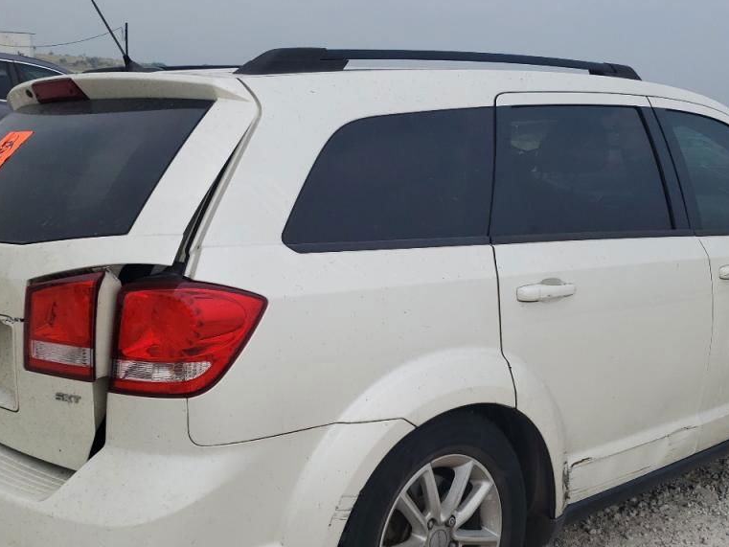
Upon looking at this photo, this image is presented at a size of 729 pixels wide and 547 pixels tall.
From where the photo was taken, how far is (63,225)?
83.2 inches

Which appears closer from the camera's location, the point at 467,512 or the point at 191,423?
the point at 191,423

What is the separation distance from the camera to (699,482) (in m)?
3.93

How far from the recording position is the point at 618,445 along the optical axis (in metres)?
2.88

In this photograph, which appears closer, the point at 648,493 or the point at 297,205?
the point at 297,205

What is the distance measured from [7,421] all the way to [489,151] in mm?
1534

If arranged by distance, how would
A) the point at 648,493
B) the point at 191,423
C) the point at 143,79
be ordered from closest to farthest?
the point at 191,423
the point at 143,79
the point at 648,493

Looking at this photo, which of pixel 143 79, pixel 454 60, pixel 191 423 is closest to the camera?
pixel 191 423

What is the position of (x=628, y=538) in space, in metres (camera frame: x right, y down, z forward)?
(1.04, 1.04, 3.36)

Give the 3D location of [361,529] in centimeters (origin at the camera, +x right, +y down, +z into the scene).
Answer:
(-1, 64, 217)

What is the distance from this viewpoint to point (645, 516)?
3.56 m

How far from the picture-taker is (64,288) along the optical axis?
2006 millimetres

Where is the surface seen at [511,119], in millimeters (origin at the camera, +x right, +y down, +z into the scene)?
(456, -477, 2728)

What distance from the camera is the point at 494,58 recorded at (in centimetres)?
285

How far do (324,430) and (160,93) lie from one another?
3.16 feet

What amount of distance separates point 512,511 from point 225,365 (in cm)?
110

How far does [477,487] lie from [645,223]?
115 centimetres

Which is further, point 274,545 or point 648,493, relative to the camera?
point 648,493

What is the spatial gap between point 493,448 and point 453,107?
3.28 feet

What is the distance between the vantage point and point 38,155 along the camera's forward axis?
2.41 m

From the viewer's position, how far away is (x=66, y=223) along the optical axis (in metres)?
2.11

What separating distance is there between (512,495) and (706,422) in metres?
1.08

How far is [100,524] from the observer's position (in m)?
1.92
